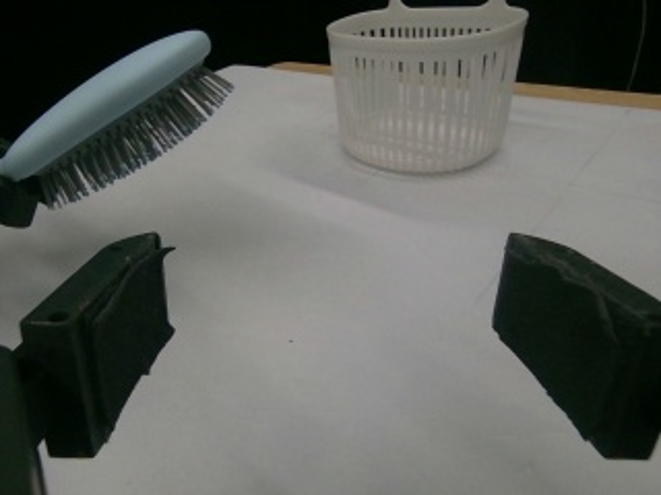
Operator: Is the point at (224, 163) or the point at (54, 436) the nearer one? Tell me briefly.
Robot: The point at (54, 436) is nearer the lens.
Operator: Report the depth value at the point at (624, 438). Tell me briefly.
Robot: Its depth is about 7.4 centimeters.
Operator: What's the camera depth reading for the point at (428, 304)? Tell me briefly.
Robot: I'd say 22.4 centimeters.
Operator: What's the camera depth reading for the point at (34, 161)? Tell me briefly.
Robot: It's about 19.7 centimeters away.
Operator: Determine the additional camera distance of the point at (300, 159) over the point at (3, 287). Tell me briefly.
Robot: That's about 11.1 centimeters.
Operator: Based on this photo, what's the distance between the point at (224, 163) and the point at (300, 159)? Tell me briefly.
Robot: Somewhere around 6.7 centimeters.
